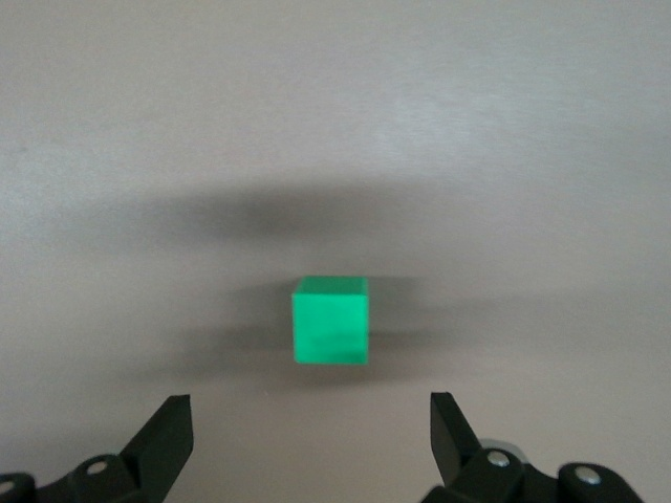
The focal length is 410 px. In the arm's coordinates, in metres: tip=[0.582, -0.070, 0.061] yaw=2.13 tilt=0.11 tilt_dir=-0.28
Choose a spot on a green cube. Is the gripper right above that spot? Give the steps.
Green cube: pixel (329, 303)
Going straight down, the gripper lands at: (321, 361)
Error right in the picture ≈ 0.004 m
Error up in the picture ≈ 0.029 m
Picture right, in the arm's axes = (cos(yaw), sin(yaw)) = (cos(2.13), sin(2.13)) = (-0.531, 0.848)
Picture up, in the arm's axes = (-sin(yaw), cos(yaw)) = (-0.848, -0.531)
Move = error right × picture right + error up × picture up = 0.004 × (-0.531, 0.848) + 0.029 × (-0.848, -0.531) = (-0.027, -0.012) m
New position = tip + move = (0.582, -0.070) + (-0.027, -0.012) = (0.555, -0.082) m
Length of the move = √((-0.027)² + (-0.012)²) = 0.030 m
Lined up (within 0.02 m)? 0.030 ≥ 0.02, so no
